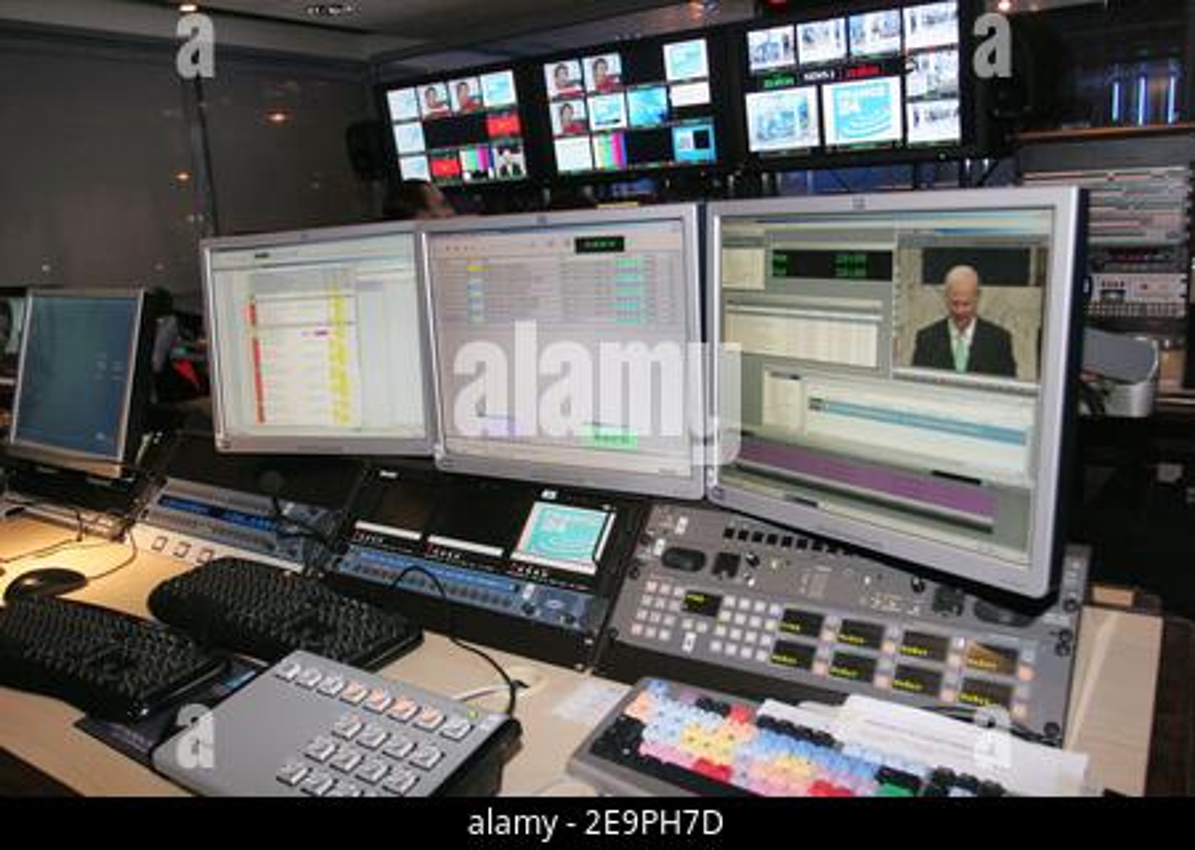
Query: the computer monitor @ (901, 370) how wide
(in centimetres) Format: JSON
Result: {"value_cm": 44.6}
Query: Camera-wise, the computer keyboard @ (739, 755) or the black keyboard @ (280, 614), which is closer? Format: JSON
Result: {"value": "computer keyboard"}
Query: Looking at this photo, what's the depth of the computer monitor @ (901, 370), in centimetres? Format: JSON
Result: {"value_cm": 136.8}
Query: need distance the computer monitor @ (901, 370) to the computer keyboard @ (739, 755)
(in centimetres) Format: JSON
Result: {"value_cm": 40.5}
